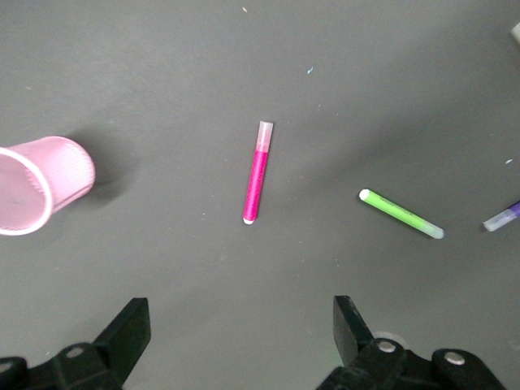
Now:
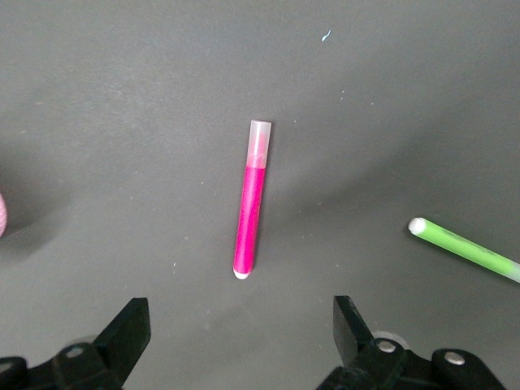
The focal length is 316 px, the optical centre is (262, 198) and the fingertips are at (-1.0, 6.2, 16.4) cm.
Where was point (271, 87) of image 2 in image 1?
[274, 100]
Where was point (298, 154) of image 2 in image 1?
[290, 145]
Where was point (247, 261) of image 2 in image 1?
[253, 213]
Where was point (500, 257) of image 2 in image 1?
[416, 216]
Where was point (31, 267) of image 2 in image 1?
[108, 211]
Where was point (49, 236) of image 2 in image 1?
[122, 191]
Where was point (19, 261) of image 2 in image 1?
[100, 206]
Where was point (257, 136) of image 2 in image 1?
[263, 132]
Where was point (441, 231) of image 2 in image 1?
[378, 198]
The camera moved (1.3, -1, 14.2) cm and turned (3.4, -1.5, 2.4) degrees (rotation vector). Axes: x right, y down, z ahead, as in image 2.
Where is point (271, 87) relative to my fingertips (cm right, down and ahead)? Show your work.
Match in image 1: (274, 100)
Lens distortion: small
Without the rotation = (274, 100) rotated by (-3.4, 1.5, -2.4) degrees = (278, 120)
Shift in y = 120 − 87 = 33 px
Pixels from centre = 120 − 198 = -78 px
Depth = (focal length × move down − pixels from centre × move ahead) ÷ shift = (316 × (-1) − (-78) × 14.2) ÷ 33 = (-316 − (-1107.6)) ÷ 33 = 791.6 ÷ 33 = 24.0 cm
Right of the camera = (x − centre x) × depth ÷ focal length = (271 − 262) × 24.0 ÷ 316 = 0.7 cm
Down from the camera = (y − centre y) × depth ÷ focal length = (87 − 198) × 24.0 ÷ 316 = -8.4 cm
From the fingertips = (right, down, depth) − fingertips = (0.7, -8.4, 24.0) − (-1.0, 6.2, 16.4) = (1.7, -14.6, 7.6) cm
Between the fingers? no
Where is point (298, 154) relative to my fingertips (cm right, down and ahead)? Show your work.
Match in image 1: (290, 145)
Lens distortion: small
Without the rotation = (290, 145) rotated by (-3.4, 1.5, -2.4) degrees = (296, 163)
Shift in y = 163 − 154 = 9 px, too small to triangulate
Depth ≈ 25.5 cm
Right of the camera = (x − centre x) × depth ÷ focal length = (298 − 262) × 25.5 ÷ 316 = 2.9 cm
Down from the camera = (y − centre y) × depth ÷ focal length = (154 − 198) × 25.5 ÷ 316 = -3.6 cm
From the fingertips = (right, down, depth) − fingertips = (2.9, -3.6, 25.5) − (-1.0, 6.2, 16.4) = (3.9, -9.8, 9.1) cm
Between the fingers? no
